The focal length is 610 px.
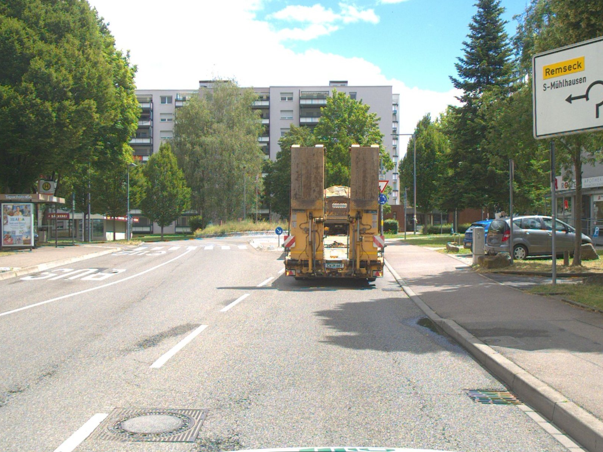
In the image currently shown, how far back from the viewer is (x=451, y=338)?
8781 millimetres

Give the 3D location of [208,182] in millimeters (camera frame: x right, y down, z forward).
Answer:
(-11747, -5161, 76833)

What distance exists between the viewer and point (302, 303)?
1227 centimetres

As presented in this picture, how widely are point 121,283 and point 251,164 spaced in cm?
6264

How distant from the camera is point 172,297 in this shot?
42.4 ft

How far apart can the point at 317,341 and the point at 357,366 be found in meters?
1.59

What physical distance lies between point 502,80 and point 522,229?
5932 millimetres

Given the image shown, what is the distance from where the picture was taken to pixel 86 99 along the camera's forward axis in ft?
99.0

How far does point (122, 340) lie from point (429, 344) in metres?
4.16

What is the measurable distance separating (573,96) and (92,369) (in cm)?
747

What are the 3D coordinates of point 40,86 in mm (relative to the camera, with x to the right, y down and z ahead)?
(-11744, -5993, 27595)

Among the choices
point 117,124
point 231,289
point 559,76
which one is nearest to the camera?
point 559,76

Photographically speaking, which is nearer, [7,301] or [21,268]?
[7,301]

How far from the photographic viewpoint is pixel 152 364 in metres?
6.59

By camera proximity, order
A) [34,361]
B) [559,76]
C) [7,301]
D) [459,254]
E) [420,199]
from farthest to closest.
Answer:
[420,199]
[459,254]
[7,301]
[559,76]
[34,361]

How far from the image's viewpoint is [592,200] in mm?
32063

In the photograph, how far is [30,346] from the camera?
300 inches

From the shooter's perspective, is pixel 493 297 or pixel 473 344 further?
pixel 493 297

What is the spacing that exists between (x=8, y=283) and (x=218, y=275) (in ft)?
18.5

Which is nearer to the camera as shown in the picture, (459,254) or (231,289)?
(231,289)

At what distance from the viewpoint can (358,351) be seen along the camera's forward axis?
7656 millimetres

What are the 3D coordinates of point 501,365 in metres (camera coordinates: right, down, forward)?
(2.20, 1.46, 6.65)

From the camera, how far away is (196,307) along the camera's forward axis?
1137cm
